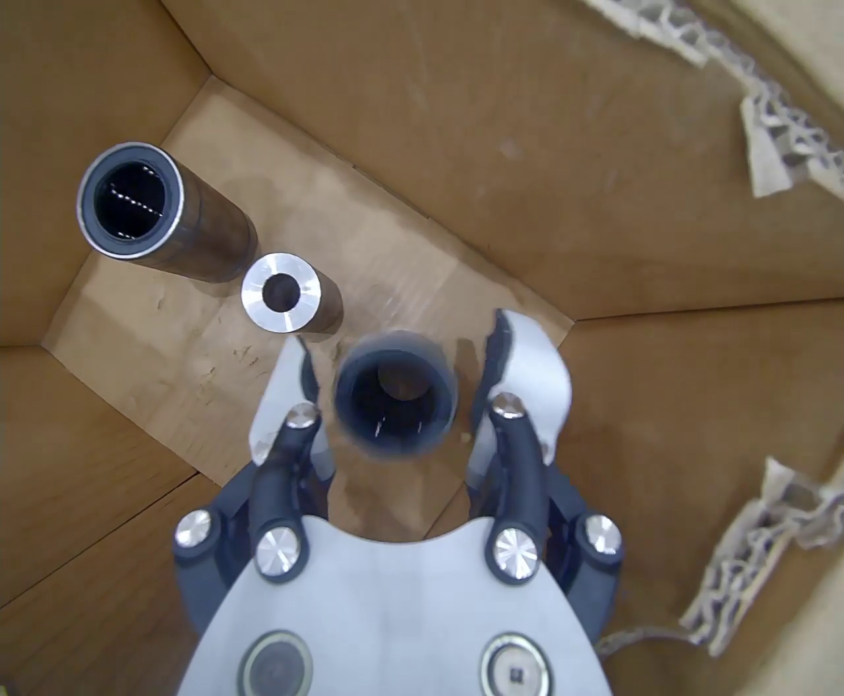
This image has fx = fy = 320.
So how far is the silver metal cylinder at pixel [142, 209] from the dark hollow cylinder at pixel [397, 383] (inches)? Just the number.
=> 6
how far away is the dark hollow cylinder at pixel [397, 383] from the camera in this shot
Give it in inches. Just the number.
=> 7
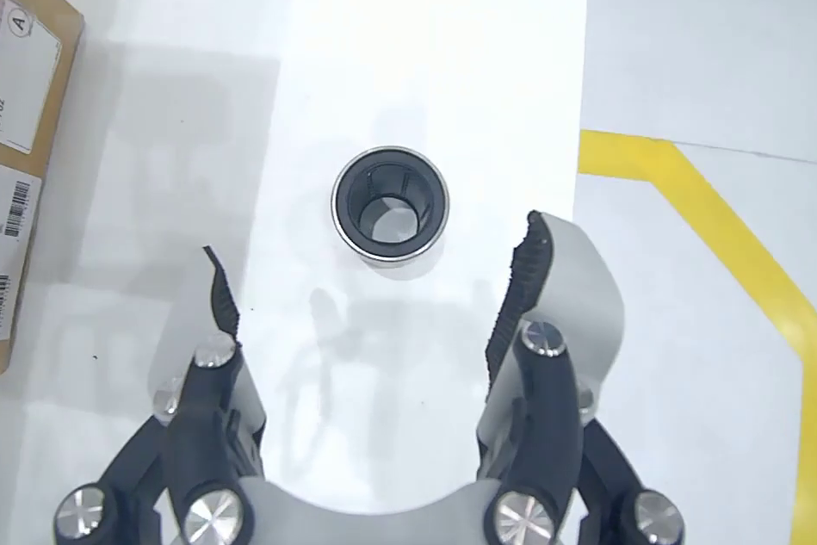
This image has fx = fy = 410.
how far away is the black-rimmed bearing at pixel [384, 180] from the camera in this shot
Give it in inches. Just the number.
=> 8
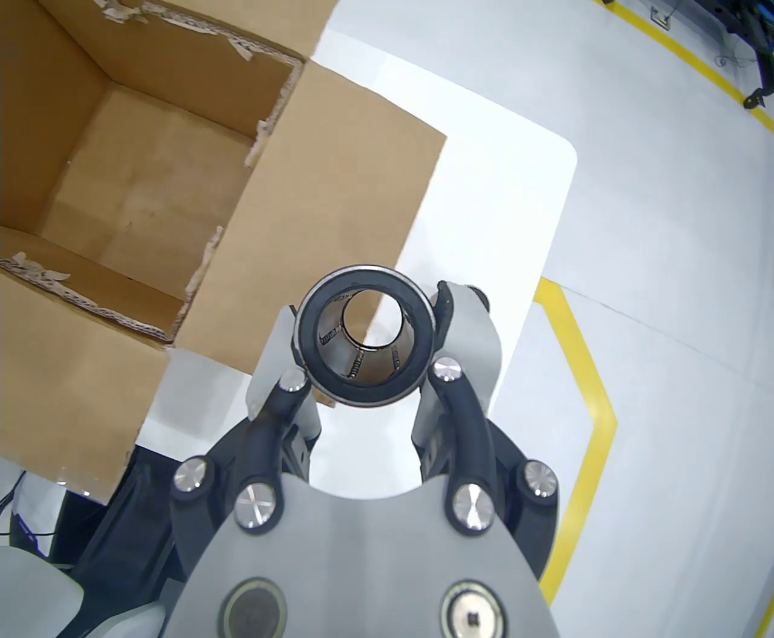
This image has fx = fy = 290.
how far away is the short metal cylinder at pixel [331, 353] from the camera in this shot
Give it in inches. Just the number.
=> 4
